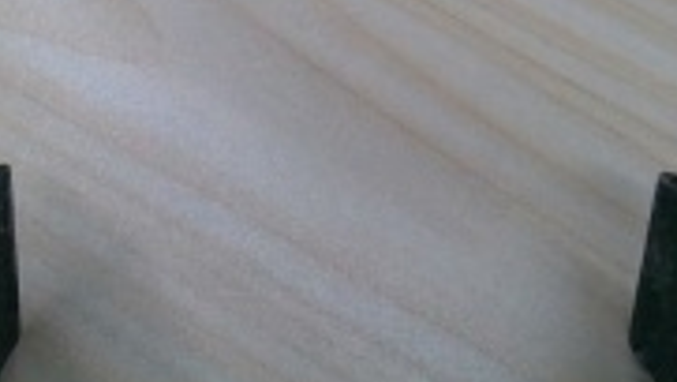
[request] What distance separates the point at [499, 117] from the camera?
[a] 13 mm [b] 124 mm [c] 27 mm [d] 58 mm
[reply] b
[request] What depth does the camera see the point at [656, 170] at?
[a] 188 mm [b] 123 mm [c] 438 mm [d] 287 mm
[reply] b
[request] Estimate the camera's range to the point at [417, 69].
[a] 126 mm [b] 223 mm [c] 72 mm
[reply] a
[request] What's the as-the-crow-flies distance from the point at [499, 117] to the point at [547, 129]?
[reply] 7 mm.
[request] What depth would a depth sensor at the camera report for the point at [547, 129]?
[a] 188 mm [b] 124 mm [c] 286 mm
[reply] b
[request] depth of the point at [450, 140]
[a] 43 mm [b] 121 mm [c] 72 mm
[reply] b
